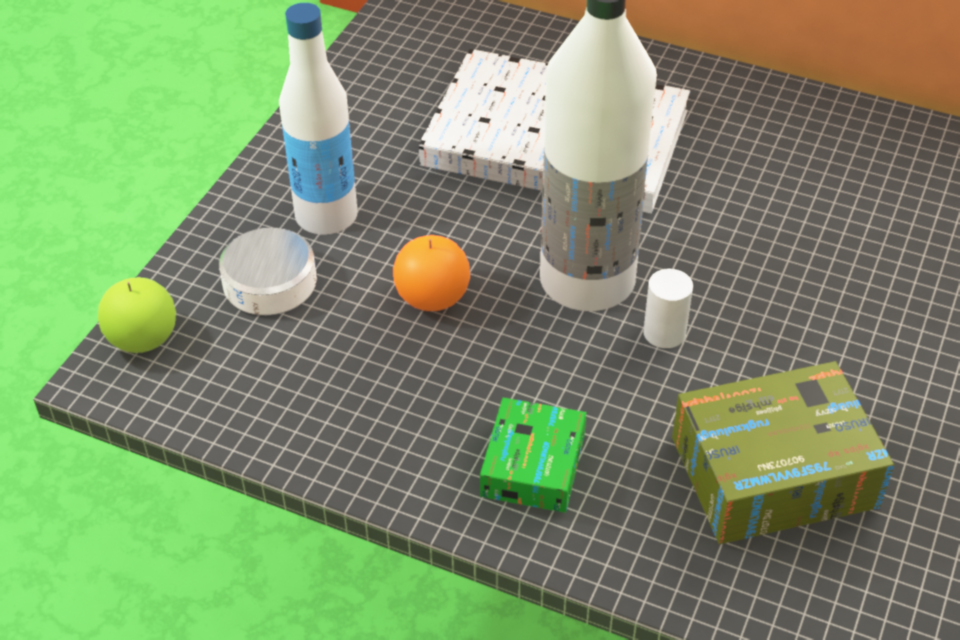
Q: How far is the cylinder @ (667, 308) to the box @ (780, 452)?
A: 0.18 m
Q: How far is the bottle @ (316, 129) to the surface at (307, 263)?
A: 0.12 m
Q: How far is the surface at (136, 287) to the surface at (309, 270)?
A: 0.15 m
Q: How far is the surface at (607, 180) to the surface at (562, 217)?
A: 0.06 m
